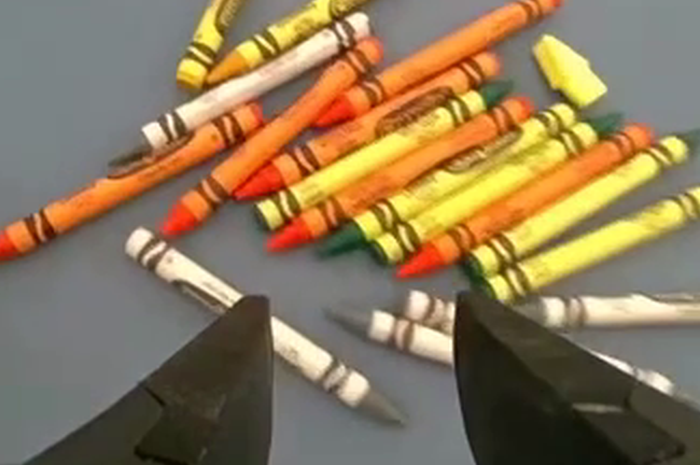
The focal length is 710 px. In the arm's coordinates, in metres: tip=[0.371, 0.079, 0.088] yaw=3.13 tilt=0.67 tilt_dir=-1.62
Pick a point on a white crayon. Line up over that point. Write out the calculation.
White crayon: at (302, 354)
Where the gripper would land: (327, 383)
Error right in the image: about -0.007 m
Error up in the image: about 0.008 m
Image right, in the arm's axes = (cos(yaw), sin(yaw)) = (cos(3.13), sin(3.13)) = (-1.000, 0.012)
Image up, in the arm's axes = (-sin(yaw), cos(yaw)) = (-0.012, -1.000)
Move = error right * image right + error up * image up = -0.007 * (-1.000, 0.012) + 0.008 * (-0.012, -1.000) = (0.007, -0.008) m
New position = tip + move = (0.371, 0.079) + (0.007, -0.008) = (0.378, 0.071) m
Length of the move = sqrt(0.007^2 + (-0.008)^2) = 0.011 m
Lined up already (within 0.02 m)? 0.011 < 0.02, so yes
